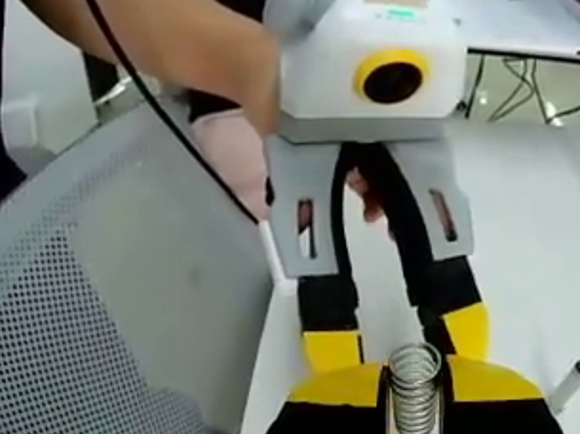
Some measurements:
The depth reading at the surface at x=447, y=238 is 16.3 cm.
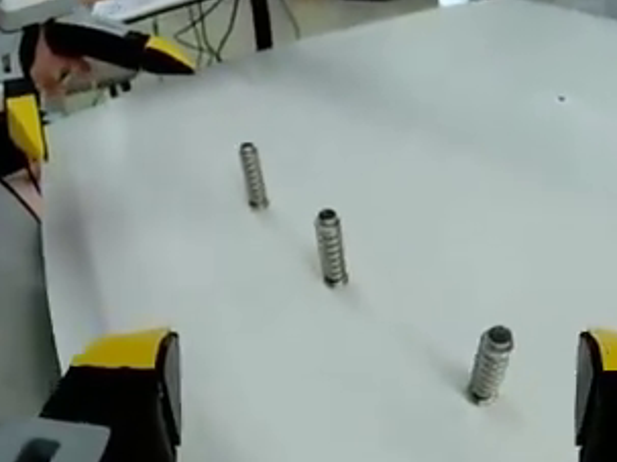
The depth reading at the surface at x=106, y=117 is 58.4 cm.
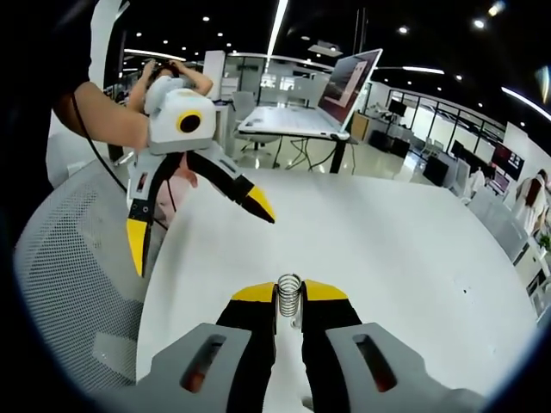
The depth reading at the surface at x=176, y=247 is 25.5 cm.
